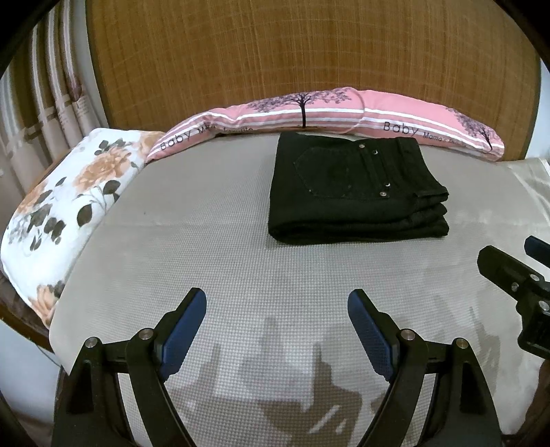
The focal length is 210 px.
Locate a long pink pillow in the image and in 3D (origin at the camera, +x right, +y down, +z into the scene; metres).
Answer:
(327,117), at (0.115, -0.261, 0.419)

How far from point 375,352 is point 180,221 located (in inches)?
12.15

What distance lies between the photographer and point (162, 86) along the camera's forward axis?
546mm

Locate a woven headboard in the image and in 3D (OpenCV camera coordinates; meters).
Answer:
(309, 52), at (0.096, -0.521, 0.439)

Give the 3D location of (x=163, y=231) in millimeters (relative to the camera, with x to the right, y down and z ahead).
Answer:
(-175, -2, 294)

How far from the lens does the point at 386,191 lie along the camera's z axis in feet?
0.85

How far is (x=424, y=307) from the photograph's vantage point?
0.588 feet

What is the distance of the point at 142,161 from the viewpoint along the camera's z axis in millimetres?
461

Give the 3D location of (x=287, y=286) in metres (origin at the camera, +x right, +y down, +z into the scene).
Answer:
(0.012, 0.058, 0.219)

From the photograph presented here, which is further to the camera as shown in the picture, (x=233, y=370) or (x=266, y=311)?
(x=266, y=311)

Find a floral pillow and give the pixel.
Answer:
(69, 199)

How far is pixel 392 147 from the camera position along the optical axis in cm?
29.2

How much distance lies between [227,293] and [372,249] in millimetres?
178

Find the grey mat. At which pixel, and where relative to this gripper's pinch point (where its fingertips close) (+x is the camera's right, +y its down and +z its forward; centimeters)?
(206, 248), offset (-9.1, -1.5, 13.4)

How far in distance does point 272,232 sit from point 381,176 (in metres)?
0.18

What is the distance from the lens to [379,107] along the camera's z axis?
0.39 metres

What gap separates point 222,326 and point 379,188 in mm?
263

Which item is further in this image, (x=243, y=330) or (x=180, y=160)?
(x=180, y=160)

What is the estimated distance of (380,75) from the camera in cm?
44.4

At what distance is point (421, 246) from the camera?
23.1 centimetres

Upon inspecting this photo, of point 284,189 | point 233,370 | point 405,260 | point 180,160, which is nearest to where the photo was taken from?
point 233,370
